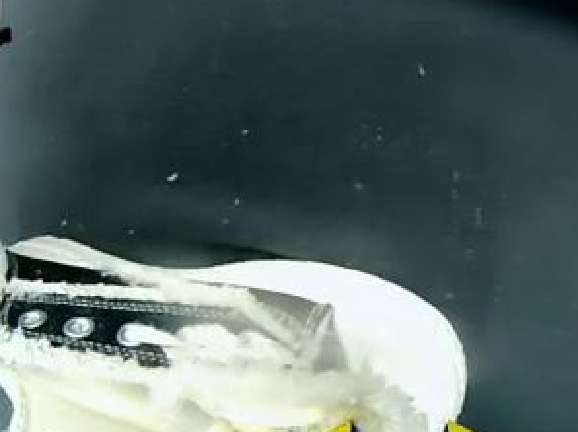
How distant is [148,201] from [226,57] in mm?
76

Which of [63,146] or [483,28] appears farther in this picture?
[63,146]

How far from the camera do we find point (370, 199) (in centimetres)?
17.5

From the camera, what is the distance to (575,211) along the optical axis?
156 millimetres

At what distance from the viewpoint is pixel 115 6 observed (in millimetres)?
199

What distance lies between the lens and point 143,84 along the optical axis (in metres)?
0.196

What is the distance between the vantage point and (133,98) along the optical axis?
0.197 m

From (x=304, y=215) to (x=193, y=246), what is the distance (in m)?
0.055

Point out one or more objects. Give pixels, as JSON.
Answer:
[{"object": "frayed heel collar", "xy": [392, 405]}]

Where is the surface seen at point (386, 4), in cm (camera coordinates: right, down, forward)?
(3.8, -9.9, 17.0)

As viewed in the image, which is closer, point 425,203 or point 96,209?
point 425,203

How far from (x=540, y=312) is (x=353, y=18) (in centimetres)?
16.3

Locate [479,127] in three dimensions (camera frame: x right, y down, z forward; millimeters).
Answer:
(80, -41, 164)

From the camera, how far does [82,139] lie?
20.5cm

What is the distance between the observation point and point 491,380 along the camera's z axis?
167 millimetres

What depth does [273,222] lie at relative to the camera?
18.4 centimetres

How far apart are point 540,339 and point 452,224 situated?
0.072 m
